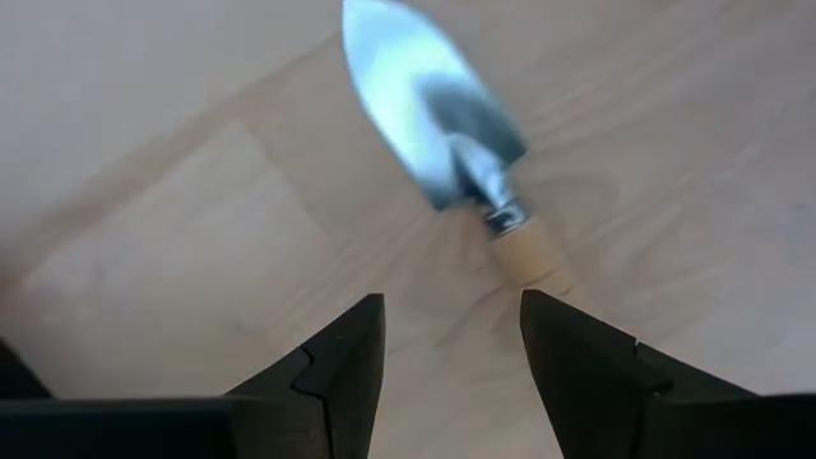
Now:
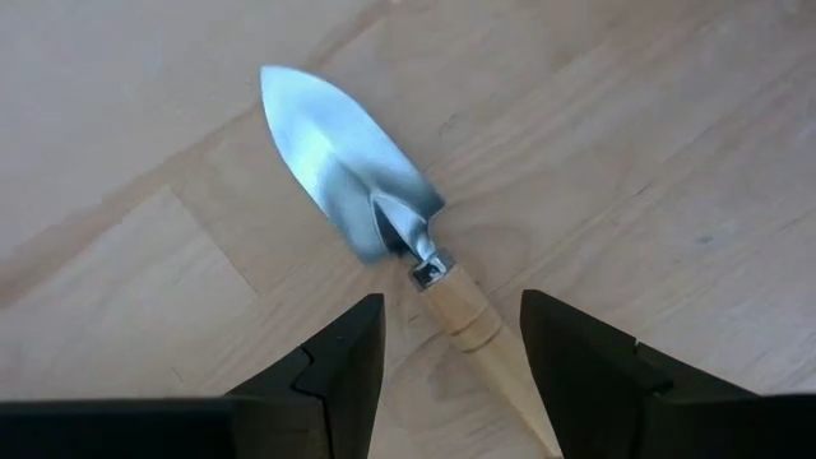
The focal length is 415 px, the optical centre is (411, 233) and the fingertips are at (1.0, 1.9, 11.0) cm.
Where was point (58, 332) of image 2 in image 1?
[130, 261]
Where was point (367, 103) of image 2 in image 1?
[454, 37]
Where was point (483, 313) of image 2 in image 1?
[554, 267]
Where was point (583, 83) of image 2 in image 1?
[687, 26]
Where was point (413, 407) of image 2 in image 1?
[472, 359]
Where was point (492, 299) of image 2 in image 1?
[566, 252]
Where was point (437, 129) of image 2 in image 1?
[527, 69]
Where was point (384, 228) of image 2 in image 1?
[459, 174]
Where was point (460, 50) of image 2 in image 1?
out of view
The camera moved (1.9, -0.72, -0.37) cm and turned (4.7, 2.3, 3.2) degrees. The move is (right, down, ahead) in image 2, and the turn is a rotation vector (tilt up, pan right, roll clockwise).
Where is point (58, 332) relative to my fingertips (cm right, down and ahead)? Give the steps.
In image 1: (130, 261)
Lens distortion: small
Without the rotation = (130, 261) rotated by (-4.7, -2.3, -3.2) degrees = (105, 314)
Disparity in x = 105 − 58 = 47 px
Pixels from centre = 105 − 411 = -306 px
Depth = (focal length × move right − pixels from centre × move ahead) / disparity = (415 × 1.9 − (-306) × (-0.37)) / 47 = (788.5 − 113.22) / 47 = 675.28 / 47 = 14.4 cm
Right of the camera ≈ -12.5 cm
Down from the camera ≈ 3.5 cm
Offset = (right, down, depth) − fingertips = (-12.5, 3.5, 14.4) − (1.0, 1.9, 11.0) = (-13.5, 1.6, 3.4) cm
If I closed now, would that point be between the fingertips? no
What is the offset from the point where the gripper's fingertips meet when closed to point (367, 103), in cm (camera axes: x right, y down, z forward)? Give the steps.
In image 1: (454, 37)
Lens distortion: small
Without the rotation = (454, 37) rotated by (-4.7, -2.3, -3.2) degrees = (426, 76)
Disparity in x = 426 − 367 = 59 px
Pixels from centre = 426 − 411 = 15 px
Depth = (focal length × move right − pixels from centre × move ahead) / disparity = (415 × 1.9 − 15 × (-0.37)) / 59 = (788.5 − (-5.55)) / 59 = 794.05 / 59 = 13.5 cm
Right of the camera = (x − centre x) × depth / focal length = (367 − 411) × 13.5 / 415 = -1.4 cm
Down from the camera = (y − centre y) × depth / focal length = (103 − 233) × 13.5 / 415 = -4.2 cm
Offset = (right, down, depth) − fingertips = (-1.4, -4.2, 13.5) − (1.0, 1.9, 11.0) = (-2.4, -6.1, 2.5) cm
If I closed now, would that point be between the fingertips? no
